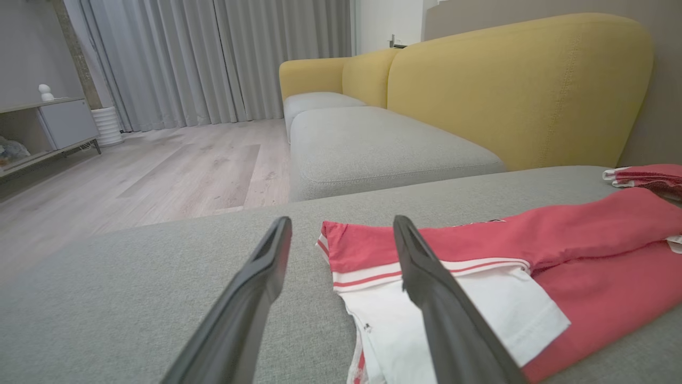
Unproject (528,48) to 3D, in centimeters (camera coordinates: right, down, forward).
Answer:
(47.8, -39.4, 64.0)

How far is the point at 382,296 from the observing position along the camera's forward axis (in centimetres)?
20.1

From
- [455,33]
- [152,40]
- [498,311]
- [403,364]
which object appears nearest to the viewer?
[403,364]

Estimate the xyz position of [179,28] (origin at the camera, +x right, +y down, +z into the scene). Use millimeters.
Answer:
(-1817, -1958, 2821)

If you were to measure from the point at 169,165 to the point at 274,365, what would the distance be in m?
2.092

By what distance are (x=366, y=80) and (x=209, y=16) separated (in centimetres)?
229.7

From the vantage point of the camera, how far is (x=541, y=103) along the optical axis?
0.619m

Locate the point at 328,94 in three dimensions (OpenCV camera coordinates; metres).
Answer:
(-0.110, -0.939, 2.246)

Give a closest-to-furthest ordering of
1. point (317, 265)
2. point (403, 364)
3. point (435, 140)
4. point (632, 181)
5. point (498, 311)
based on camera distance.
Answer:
1. point (403, 364)
2. point (498, 311)
3. point (317, 265)
4. point (632, 181)
5. point (435, 140)

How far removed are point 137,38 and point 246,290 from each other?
398.3cm

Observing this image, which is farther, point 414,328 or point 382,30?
point 382,30

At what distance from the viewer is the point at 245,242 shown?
30.8cm

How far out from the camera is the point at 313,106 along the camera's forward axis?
5.385ft

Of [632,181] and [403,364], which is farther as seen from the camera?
[632,181]

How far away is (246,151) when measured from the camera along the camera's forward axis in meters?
2.062

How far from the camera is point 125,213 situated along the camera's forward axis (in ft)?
4.003

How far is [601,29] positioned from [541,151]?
0.286 m

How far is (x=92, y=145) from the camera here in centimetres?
246.7

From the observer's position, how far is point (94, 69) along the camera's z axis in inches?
106.06

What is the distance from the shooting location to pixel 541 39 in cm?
61.2

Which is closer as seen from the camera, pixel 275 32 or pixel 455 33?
pixel 455 33

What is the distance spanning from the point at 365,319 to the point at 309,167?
0.516 m

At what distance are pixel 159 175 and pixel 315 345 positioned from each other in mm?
1913
